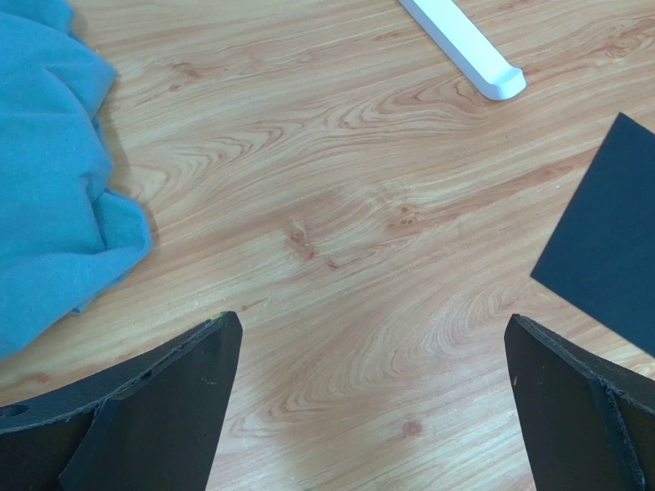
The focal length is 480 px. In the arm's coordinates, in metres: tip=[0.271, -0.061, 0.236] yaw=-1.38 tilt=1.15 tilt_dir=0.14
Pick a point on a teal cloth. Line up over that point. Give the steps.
Teal cloth: at (22, 238)
Spot straight below the gripper: (338, 373)
Offset right in the image: about -0.213 m
Offset up in the image: about 0.081 m
Image right, in the arm's axes = (cos(yaw), sin(yaw)) = (cos(-1.38), sin(-1.38)) = (0.190, -0.982)
Image up, in the arm's axes = (-sin(yaw), cos(yaw)) = (0.982, 0.190)
Move = offset right * image right + offset up * image up = -0.213 * (0.190, -0.982) + 0.081 * (0.982, 0.190) = (0.039, 0.225) m
Target = tip + move = (0.271, -0.061) + (0.039, 0.225) = (0.310, 0.164) m
Distance to move = sqrt(0.039^2 + 0.225^2) = 0.228 m
Lined up before the move (within 0.02 m)? 0.228 >= 0.02, so no
